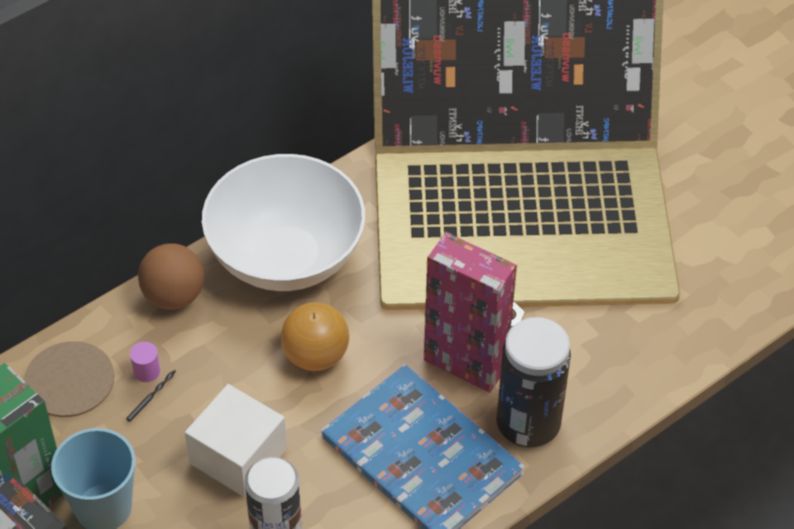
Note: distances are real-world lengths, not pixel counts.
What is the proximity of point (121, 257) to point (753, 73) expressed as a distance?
33.54 inches

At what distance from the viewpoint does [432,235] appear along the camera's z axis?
2.12 metres

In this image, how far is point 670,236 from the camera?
2.12 m

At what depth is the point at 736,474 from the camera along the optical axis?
8.687 feet

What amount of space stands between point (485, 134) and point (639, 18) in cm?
22.6

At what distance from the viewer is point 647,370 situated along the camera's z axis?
202.1cm

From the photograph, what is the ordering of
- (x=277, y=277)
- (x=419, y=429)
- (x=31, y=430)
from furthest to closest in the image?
(x=277, y=277) > (x=419, y=429) > (x=31, y=430)

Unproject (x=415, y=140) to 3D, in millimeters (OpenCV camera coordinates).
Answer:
(22, -148, 2191)

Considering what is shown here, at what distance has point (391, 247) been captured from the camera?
2109 mm

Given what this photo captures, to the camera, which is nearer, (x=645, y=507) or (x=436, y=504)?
(x=436, y=504)

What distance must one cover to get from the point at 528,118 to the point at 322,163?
25.9cm

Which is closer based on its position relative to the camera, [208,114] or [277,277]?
[277,277]

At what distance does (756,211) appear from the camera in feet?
7.09

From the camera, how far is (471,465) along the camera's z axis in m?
1.93

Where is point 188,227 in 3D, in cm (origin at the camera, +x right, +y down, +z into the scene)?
(-28.2, -5.0, 248.1)

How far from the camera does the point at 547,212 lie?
214.2 cm

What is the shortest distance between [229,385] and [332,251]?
0.818ft
